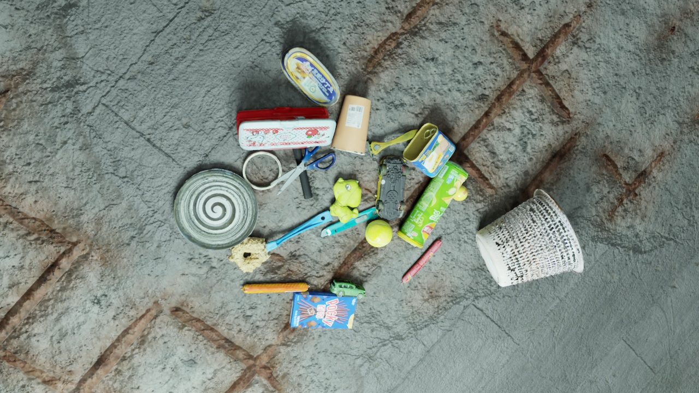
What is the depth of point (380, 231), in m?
1.163
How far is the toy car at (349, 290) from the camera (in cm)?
122.1
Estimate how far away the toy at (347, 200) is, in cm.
117.1
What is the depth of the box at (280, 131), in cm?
105.1
